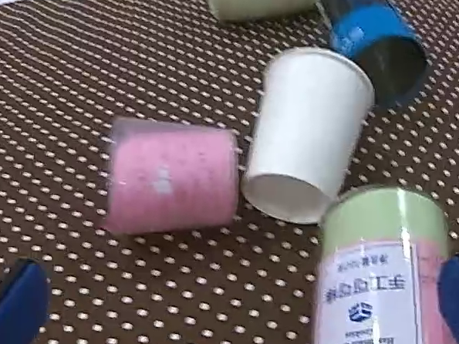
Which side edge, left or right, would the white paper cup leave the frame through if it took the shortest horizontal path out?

Right

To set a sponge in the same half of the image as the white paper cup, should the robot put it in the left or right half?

Right

